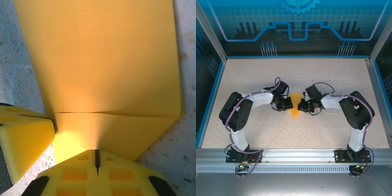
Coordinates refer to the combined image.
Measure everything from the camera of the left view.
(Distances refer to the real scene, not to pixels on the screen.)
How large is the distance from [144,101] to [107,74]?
2.2 cm

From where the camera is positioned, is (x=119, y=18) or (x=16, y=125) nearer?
(x=119, y=18)

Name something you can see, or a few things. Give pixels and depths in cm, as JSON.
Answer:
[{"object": "paper", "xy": [103, 61], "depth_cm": 7.6}]

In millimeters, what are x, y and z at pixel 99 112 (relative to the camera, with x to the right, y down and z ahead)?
(1, 8, 86)

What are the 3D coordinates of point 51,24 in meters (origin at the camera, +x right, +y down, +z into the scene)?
(-0.026, -0.042, 0.090)

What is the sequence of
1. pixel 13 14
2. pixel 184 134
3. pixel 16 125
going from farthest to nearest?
pixel 13 14 → pixel 16 125 → pixel 184 134

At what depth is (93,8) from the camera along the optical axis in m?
0.07

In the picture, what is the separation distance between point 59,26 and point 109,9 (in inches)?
1.29

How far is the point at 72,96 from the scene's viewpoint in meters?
0.10

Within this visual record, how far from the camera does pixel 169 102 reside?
0.06 metres

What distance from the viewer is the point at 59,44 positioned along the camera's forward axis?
0.09m

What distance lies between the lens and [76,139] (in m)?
0.10

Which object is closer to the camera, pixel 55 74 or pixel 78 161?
pixel 78 161

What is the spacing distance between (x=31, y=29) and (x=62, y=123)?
6.6 centimetres

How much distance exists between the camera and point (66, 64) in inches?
3.59

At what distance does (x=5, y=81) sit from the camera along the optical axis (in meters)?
0.16

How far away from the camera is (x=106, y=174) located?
64 millimetres

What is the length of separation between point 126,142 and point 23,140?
5.7 centimetres
